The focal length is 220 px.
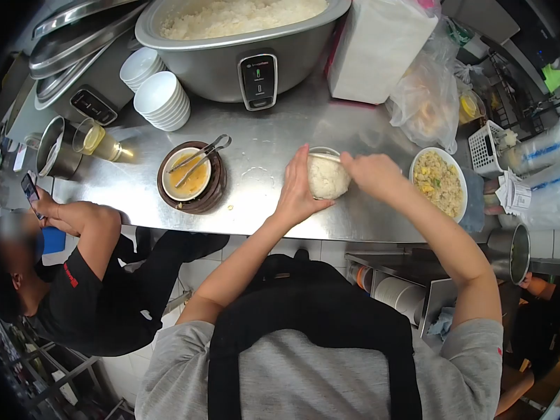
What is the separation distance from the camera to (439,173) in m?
0.41

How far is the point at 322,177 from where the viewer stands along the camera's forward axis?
0.38 m

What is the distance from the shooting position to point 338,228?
24.66 inches

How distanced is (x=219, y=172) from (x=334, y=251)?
99.4 cm

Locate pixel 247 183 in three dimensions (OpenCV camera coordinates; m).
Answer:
(-0.070, -0.056, 0.458)

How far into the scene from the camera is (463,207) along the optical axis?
1.348 ft

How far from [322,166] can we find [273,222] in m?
0.13

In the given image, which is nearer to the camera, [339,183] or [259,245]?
[259,245]

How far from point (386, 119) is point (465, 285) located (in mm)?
468

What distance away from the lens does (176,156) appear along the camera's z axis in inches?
16.16

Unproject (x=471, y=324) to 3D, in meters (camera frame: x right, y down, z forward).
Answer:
(0.223, 0.134, 0.149)

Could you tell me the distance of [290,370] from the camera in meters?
0.15

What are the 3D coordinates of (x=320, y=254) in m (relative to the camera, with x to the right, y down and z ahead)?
(0.240, 0.263, 1.246)

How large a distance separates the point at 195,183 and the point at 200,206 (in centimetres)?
5.1

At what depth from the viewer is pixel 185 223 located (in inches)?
17.53

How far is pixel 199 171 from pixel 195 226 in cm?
11.9

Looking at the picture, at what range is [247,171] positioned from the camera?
460 millimetres

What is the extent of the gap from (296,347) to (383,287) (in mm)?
706

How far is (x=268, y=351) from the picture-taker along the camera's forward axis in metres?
0.17
